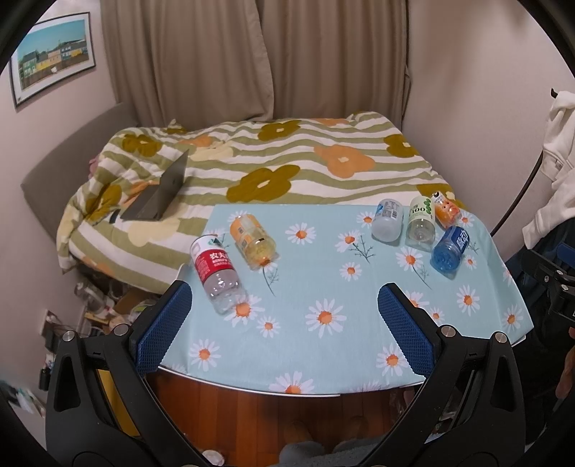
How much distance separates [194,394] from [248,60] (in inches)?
75.67

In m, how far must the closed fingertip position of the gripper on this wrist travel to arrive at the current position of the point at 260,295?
0.252

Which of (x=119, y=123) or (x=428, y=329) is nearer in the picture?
(x=428, y=329)

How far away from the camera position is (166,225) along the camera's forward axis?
0.766 metres

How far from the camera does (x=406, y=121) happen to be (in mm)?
1316

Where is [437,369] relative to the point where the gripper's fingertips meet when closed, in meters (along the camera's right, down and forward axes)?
(0.049, 0.014, -0.084)

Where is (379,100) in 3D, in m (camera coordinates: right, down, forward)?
(0.706, -0.901, 1.386)

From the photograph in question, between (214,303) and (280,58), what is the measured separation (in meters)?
1.488

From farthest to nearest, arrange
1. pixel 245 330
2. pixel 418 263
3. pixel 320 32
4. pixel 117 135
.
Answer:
pixel 320 32
pixel 117 135
pixel 418 263
pixel 245 330

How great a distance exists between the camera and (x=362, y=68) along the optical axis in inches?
49.66

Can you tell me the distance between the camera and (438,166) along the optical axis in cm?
103.3

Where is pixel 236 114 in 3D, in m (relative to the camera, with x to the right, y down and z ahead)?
(-0.354, -0.760, 1.434)

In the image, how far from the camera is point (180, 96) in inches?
53.81

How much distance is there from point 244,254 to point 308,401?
0.860 meters

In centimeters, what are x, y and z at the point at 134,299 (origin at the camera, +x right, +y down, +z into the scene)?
(-74.4, 39.2, 85.3)

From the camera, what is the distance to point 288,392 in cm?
23.8

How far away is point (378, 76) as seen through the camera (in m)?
1.275

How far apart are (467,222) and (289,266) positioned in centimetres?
48.0

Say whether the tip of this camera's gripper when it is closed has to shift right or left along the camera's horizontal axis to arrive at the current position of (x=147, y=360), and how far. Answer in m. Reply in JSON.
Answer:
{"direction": "left", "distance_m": 0.053}

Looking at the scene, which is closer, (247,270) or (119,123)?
(247,270)

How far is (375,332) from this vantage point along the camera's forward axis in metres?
0.296

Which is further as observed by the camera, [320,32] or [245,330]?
[320,32]

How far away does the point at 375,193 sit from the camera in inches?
28.36

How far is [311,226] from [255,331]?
24.3 centimetres

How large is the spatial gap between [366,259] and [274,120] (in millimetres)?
1289

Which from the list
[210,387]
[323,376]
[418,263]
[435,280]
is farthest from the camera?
[210,387]

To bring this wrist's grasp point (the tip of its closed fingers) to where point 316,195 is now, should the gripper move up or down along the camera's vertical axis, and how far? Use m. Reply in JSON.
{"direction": "up", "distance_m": 0.123}
